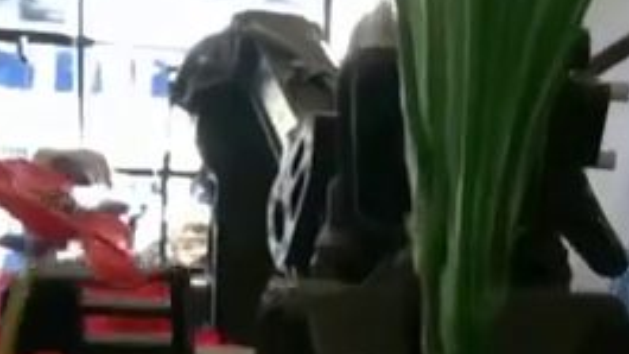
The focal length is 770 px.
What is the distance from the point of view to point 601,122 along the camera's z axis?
0.176 m

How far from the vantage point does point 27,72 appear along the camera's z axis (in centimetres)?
431.7

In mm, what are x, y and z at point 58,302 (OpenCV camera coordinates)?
(-51, 26, 166)

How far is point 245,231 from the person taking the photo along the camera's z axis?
526mm

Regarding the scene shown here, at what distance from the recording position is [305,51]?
17.40 inches

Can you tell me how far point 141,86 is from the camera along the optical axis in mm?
4329

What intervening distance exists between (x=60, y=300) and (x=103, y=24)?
438.6 centimetres

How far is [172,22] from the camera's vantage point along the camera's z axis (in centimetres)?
438.7

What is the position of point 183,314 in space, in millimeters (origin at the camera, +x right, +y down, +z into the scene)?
(-29, 32, 182)

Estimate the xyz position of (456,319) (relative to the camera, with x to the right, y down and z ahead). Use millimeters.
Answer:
(22, 22, 116)

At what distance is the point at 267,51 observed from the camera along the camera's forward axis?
0.460 m

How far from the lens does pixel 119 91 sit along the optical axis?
432.2 centimetres

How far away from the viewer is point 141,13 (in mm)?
4375
